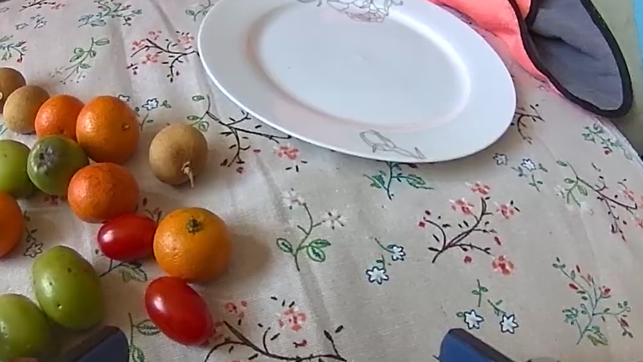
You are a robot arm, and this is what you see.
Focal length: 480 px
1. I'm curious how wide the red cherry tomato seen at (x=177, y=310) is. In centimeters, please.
Around 2.1 cm
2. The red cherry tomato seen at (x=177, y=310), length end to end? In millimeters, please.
Around 31 mm
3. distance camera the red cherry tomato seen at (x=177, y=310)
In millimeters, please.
Around 176 mm
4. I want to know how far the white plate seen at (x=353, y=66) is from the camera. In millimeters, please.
Around 292 mm
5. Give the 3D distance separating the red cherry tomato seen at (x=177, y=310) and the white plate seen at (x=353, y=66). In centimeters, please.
Around 19.4 cm
